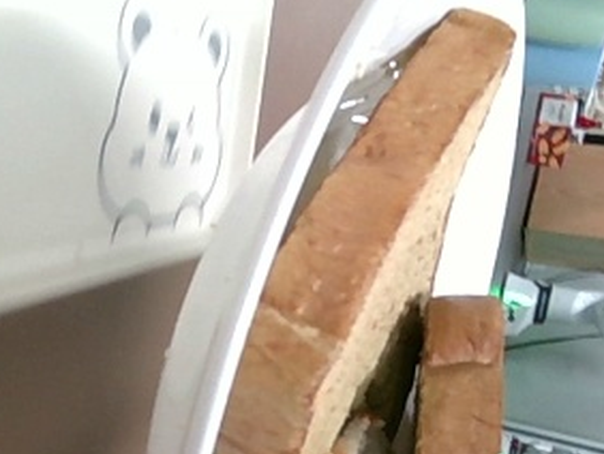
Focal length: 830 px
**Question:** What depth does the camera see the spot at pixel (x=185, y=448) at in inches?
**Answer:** around 4.3 inches

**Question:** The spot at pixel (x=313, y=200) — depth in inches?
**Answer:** around 5.8 inches

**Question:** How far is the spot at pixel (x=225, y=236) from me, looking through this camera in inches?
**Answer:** around 5.9 inches

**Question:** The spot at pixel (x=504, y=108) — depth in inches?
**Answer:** around 9.9 inches

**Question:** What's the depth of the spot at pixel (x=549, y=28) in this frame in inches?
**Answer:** around 43.8 inches

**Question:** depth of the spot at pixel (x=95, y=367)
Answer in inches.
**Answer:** around 13.2 inches

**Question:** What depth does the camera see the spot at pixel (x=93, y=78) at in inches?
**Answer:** around 12.0 inches

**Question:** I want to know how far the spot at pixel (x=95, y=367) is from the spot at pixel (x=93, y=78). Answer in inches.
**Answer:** around 4.6 inches

